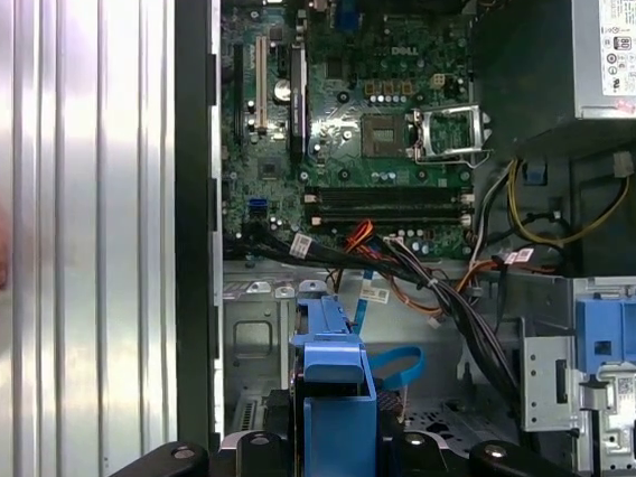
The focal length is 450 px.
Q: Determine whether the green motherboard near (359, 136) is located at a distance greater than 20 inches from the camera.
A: No
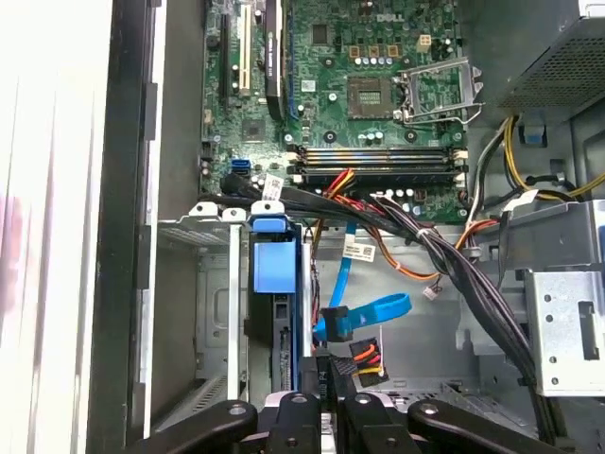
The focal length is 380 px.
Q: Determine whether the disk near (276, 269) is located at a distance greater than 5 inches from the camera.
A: Yes
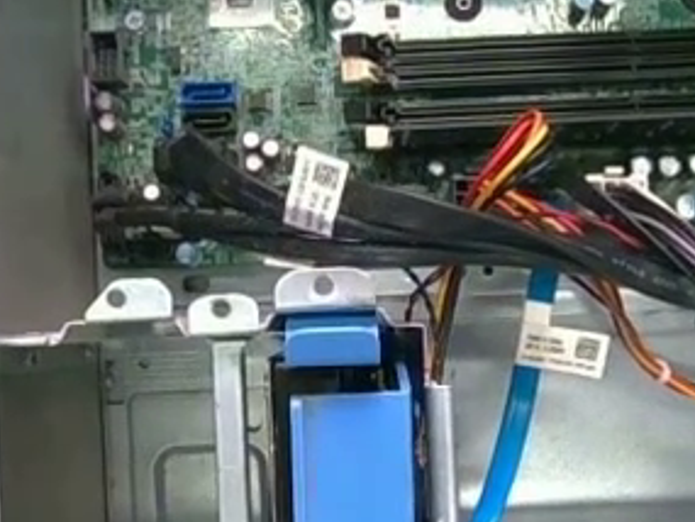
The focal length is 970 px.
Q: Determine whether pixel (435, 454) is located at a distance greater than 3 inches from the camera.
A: Yes
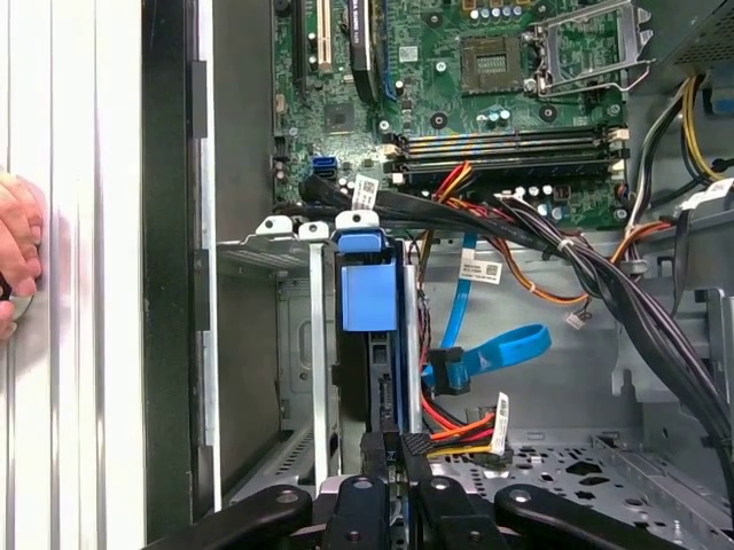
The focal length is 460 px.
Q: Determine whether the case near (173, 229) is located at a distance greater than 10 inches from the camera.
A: No
